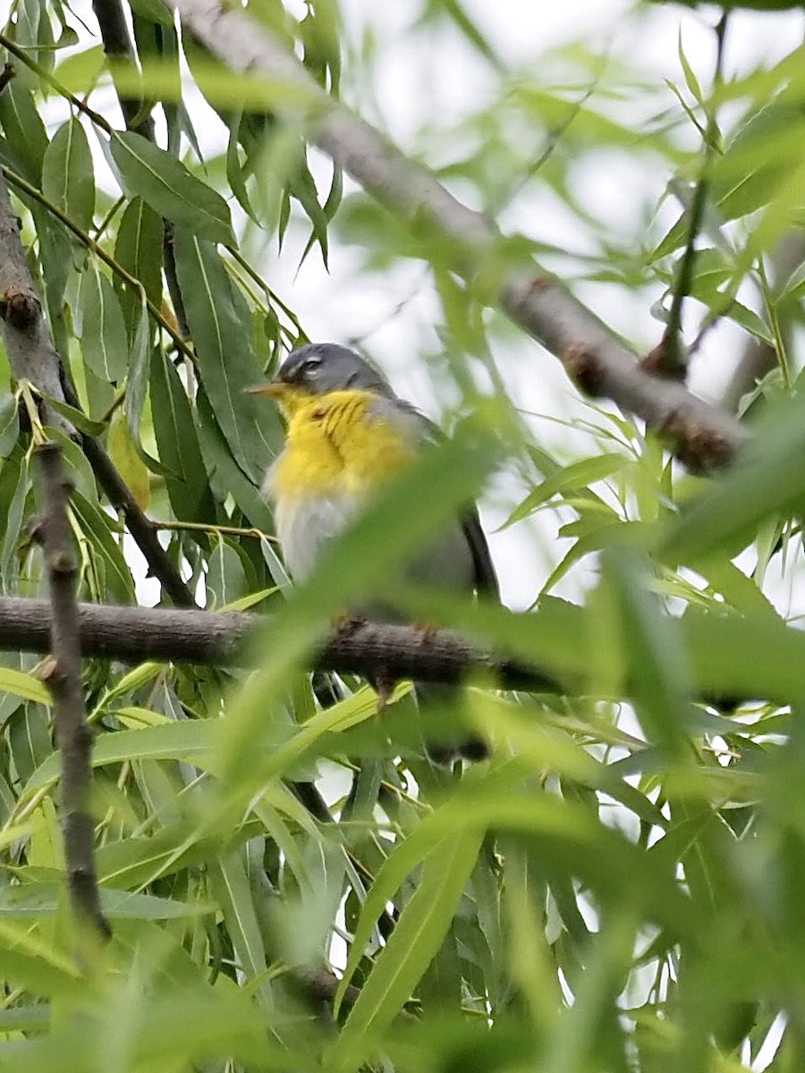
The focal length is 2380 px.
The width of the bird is 44 mm.
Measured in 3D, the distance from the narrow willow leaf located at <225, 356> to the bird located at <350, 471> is 68 mm.
